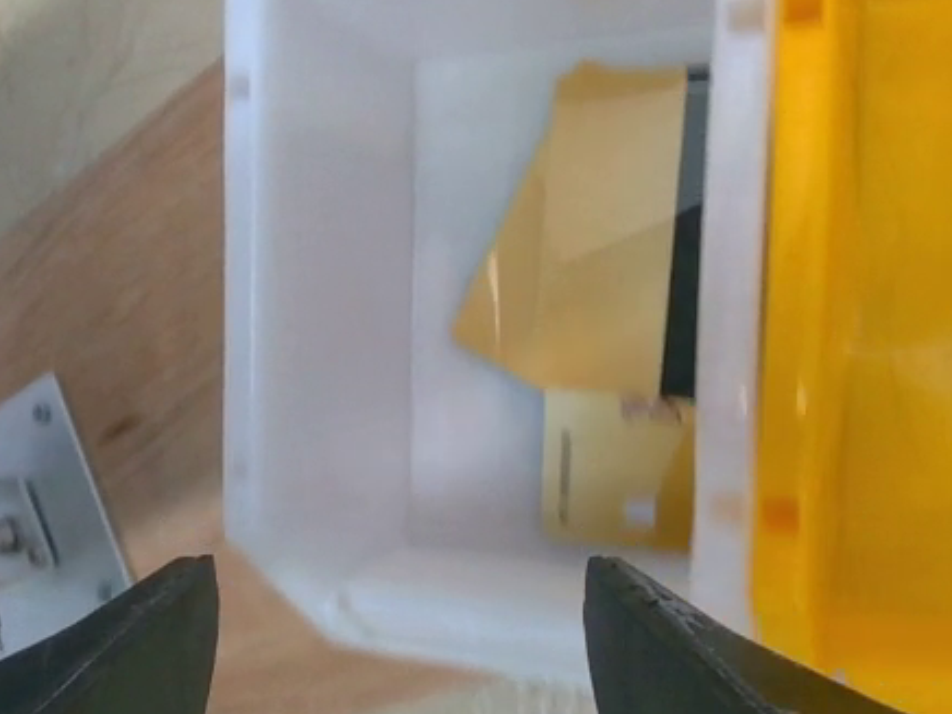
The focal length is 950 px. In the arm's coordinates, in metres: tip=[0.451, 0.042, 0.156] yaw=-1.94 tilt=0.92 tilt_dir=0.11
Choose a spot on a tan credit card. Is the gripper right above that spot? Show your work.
Tan credit card: pixel (619, 437)
Where the gripper would land: (644, 502)
Error right in the image ≈ -0.007 m
Error up in the image ≈ 0.018 m
Image right, in the arm's axes = (cos(yaw), sin(yaw)) = (cos(-1.94), sin(-1.94)) = (-0.361, -0.933)
Image up, in the arm's axes = (-sin(yaw), cos(yaw)) = (0.933, -0.361)
Move = error right * image right + error up * image up = -0.007 * (-0.361, -0.933) + 0.018 * (0.933, -0.361) = (0.019, 0.000) m
Target = tip + move = (0.451, 0.042) + (0.019, 0.000) = (0.470, 0.042) m
Length of the move = sqrt(0.019^2 + 0.000^2) = 0.019 m
Lined up (within 0.02 m)? 0.019 < 0.02, so yes
